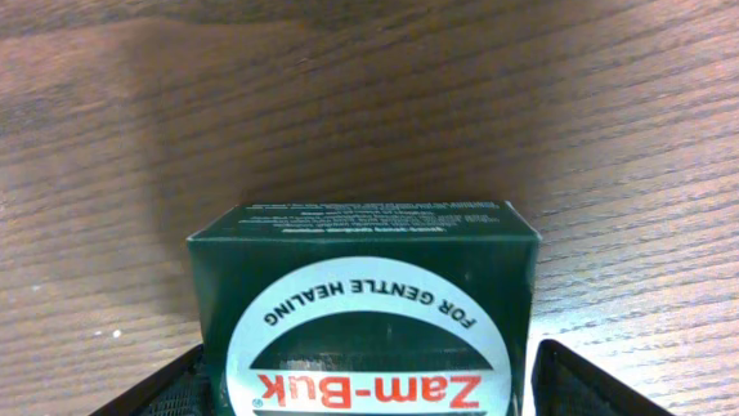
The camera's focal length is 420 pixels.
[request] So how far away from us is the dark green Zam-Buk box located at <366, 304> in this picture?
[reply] 7.6 centimetres
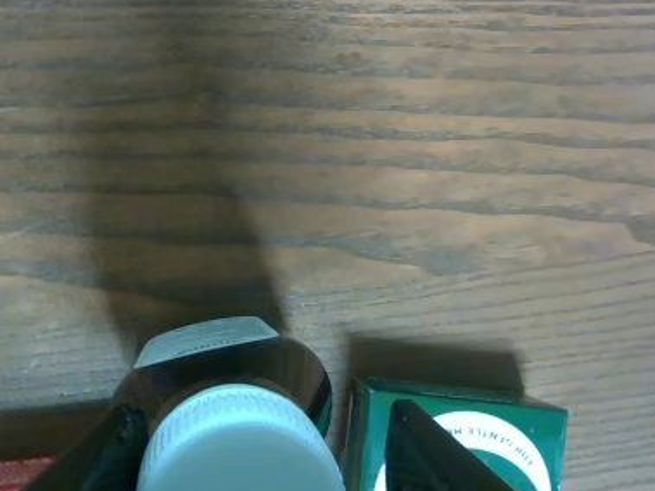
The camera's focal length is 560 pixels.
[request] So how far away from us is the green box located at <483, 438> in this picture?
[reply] 17.7 centimetres
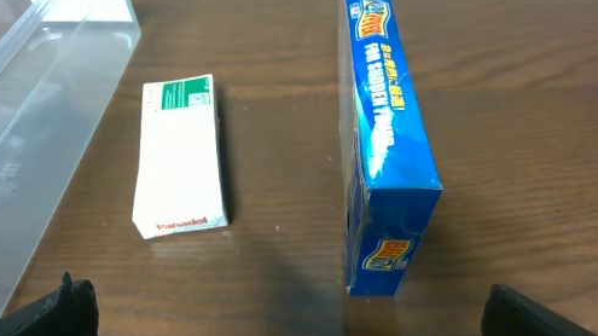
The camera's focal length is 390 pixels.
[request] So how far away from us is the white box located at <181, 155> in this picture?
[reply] 24.2 centimetres
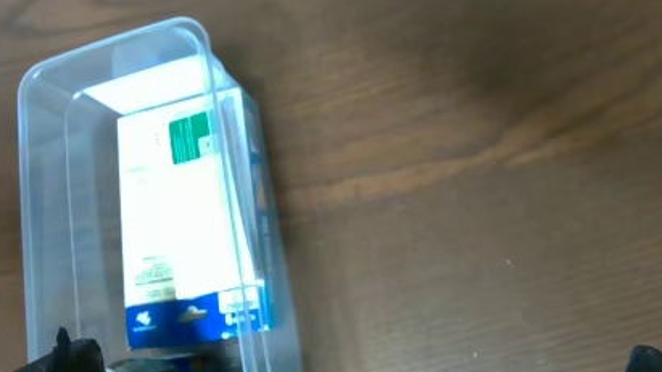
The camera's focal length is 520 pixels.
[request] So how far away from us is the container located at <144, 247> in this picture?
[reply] 36.5 centimetres
